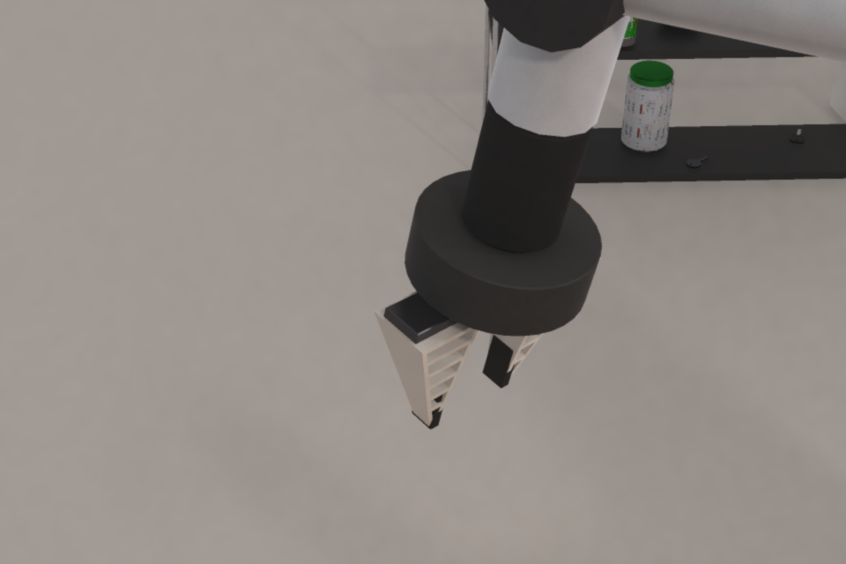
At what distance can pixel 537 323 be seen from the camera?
540 millimetres

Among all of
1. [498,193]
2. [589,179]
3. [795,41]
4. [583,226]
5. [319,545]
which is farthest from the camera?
[589,179]

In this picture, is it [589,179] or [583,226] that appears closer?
[583,226]

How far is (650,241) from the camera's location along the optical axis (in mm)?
2217

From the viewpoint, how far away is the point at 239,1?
2977 mm

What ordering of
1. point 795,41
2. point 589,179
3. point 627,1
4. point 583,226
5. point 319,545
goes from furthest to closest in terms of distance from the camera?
point 589,179, point 319,545, point 583,226, point 627,1, point 795,41

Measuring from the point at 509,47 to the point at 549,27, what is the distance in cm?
3.1

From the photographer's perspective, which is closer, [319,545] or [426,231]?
[426,231]

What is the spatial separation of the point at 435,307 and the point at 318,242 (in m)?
1.683

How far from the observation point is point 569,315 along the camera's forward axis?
551mm

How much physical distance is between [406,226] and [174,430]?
1.989 feet

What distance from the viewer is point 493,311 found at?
0.532 m

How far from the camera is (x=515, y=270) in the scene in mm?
531

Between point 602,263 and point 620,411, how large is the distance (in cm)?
36.2

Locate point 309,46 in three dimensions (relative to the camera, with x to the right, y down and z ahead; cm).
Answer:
(-24.7, -51.3, 279.8)

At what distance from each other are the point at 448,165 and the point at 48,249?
73.9 centimetres

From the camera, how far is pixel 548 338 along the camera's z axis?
201.0 centimetres

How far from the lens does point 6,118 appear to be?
255.5 cm

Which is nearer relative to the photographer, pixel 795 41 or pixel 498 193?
pixel 795 41

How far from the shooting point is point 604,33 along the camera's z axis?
473 millimetres

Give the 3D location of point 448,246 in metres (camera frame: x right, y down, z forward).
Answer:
(0.011, -0.015, 0.536)

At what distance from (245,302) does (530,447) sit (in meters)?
0.552

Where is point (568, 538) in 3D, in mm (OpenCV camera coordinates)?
(191, 337, 1686)
